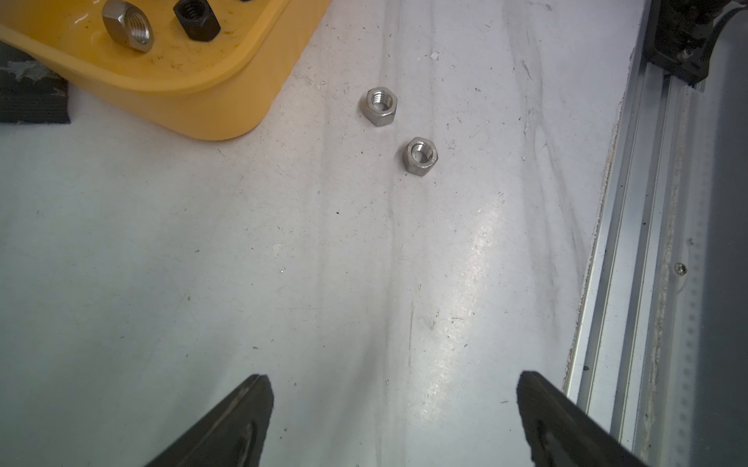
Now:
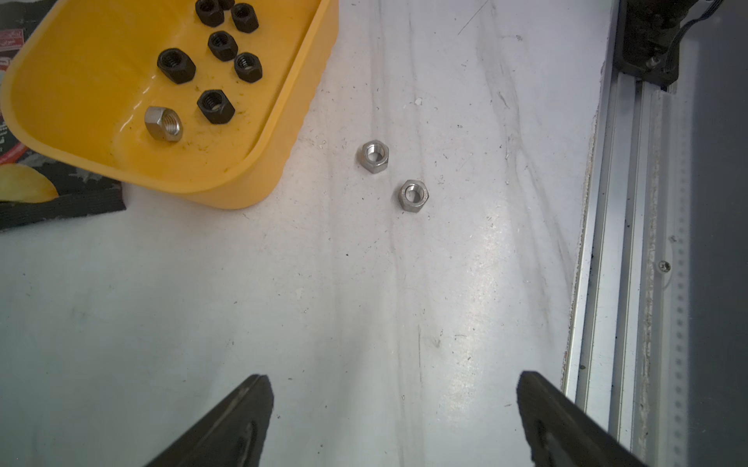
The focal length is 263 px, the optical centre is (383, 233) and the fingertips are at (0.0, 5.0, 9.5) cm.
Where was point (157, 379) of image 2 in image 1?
[88, 332]
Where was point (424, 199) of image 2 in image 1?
[432, 161]
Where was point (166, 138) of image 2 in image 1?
[129, 44]
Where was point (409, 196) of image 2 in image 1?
[415, 156]
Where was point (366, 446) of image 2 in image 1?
[339, 434]
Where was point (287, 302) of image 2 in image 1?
[261, 259]
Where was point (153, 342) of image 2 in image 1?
[88, 286]
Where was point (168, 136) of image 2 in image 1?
[133, 42]
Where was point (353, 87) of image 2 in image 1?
[363, 27]
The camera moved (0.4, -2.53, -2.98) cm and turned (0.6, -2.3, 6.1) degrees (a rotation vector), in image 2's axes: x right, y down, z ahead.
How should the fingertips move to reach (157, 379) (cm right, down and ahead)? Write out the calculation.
Match in image 1: (88, 332)
Lens distortion: small
Corrected for the turn = (88, 332) rotated by (-0.6, 2.3, -6.1) degrees = (121, 360)
Disparity in x = 121 - 157 = -36 px
Pixels from centre = 121 - 383 = -262 px
Depth = (focal length × move right - pixels from centre × move ahead) / disparity = (263 × 0.4 - (-262) × (-2.98)) / (-36) = (105.2 - 780.76) / (-36) = -675.56 / (-36) = 18.8 cm
Right of the camera ≈ -16.2 cm
Down from the camera ≈ 9.8 cm
From the fingertips = (right, down, depth) - fingertips = (-16.2, 9.8, 18.8) - (0.0, 5.0, 9.5) = (-16.2, 4.8, 9.3) cm
Between the fingers? no
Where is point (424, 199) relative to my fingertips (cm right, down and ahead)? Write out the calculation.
Match in image 1: (432, 161)
Lens distortion: small
Corrected for the turn = (432, 161) rotated by (-0.6, 2.3, -6.1) degrees = (435, 158)
Disparity in y = 158 - 199 = -41 px
Pixels from centre = 158 - 233 = -75 px
Depth = (focal length × move down - pixels from centre × move ahead) / disparity = (263 × (-2.53) - (-75) × (-2.98)) / (-41) = (-665.39 - 223.5) / (-41) = -888.89 / (-41) = 21.7 cm
Right of the camera ≈ 3.4 cm
Down from the camera ≈ -2.6 cm
From the fingertips = (right, down, depth) - fingertips = (3.4, -2.6, 21.7) - (0.0, 5.0, 9.5) = (3.4, -7.6, 12.2) cm
Between the fingers? no
